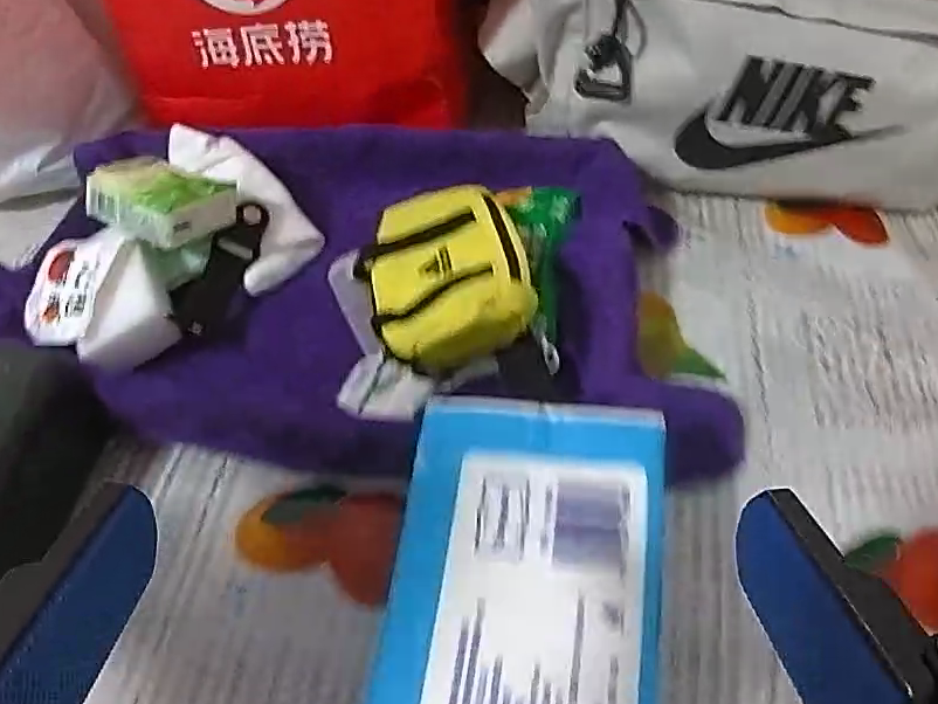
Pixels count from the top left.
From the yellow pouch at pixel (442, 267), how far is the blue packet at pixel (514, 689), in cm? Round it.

about 20 cm

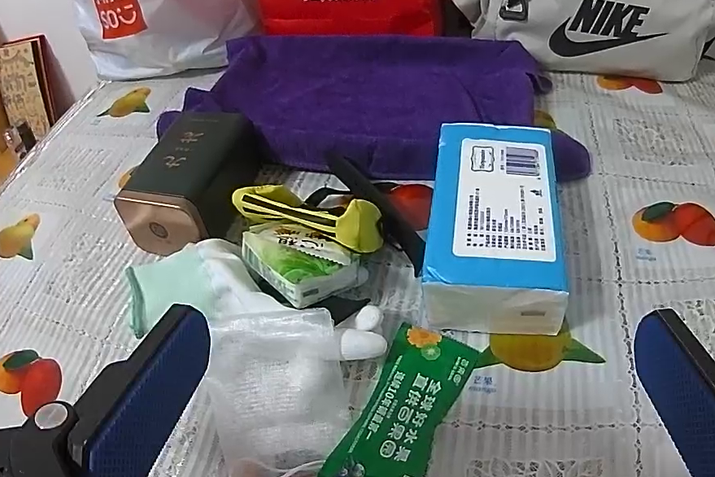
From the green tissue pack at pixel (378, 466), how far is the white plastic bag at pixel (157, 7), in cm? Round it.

about 53 cm

